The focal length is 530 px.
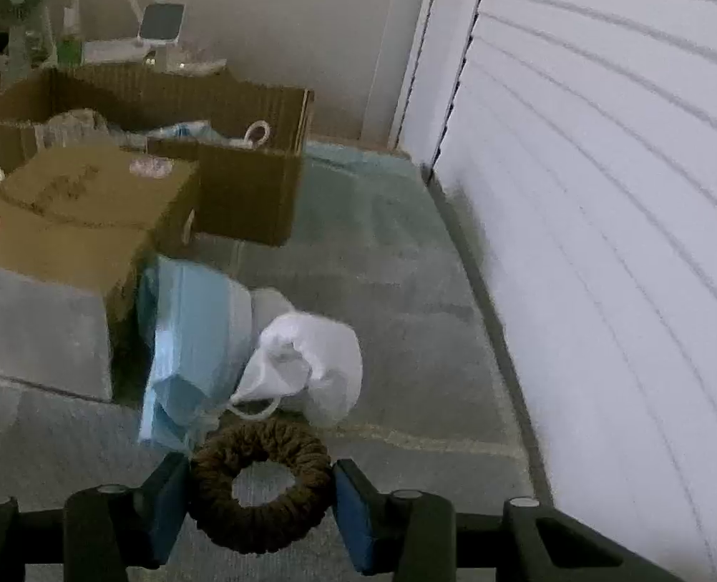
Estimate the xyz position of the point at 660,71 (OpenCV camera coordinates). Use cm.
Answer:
(13.9, -9.9, 19.7)

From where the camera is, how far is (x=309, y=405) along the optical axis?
0.618 ft

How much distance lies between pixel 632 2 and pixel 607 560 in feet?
0.848

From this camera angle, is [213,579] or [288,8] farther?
[288,8]

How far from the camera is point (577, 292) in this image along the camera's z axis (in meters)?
0.253

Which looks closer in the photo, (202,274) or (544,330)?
(202,274)

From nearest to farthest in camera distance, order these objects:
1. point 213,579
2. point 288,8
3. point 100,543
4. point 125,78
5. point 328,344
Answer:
point 100,543 < point 213,579 < point 328,344 < point 125,78 < point 288,8

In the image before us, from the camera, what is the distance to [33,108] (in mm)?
350

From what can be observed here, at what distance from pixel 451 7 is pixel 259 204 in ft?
1.847

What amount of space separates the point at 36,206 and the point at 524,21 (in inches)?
13.65

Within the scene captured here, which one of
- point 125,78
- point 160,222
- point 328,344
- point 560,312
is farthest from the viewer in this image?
point 125,78

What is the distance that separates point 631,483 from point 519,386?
4.48 inches

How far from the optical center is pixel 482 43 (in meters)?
0.443

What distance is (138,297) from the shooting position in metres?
0.204

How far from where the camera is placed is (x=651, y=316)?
19.2 cm

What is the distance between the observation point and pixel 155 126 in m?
0.403

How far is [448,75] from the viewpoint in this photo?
520mm

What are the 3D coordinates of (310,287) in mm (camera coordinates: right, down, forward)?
(-26, -2, 292)

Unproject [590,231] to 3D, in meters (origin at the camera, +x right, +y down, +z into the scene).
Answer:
(0.117, -0.031, 0.248)

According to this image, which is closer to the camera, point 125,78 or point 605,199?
point 605,199

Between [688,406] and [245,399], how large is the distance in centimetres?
15.9

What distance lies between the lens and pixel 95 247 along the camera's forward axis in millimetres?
191

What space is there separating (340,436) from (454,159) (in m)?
0.343
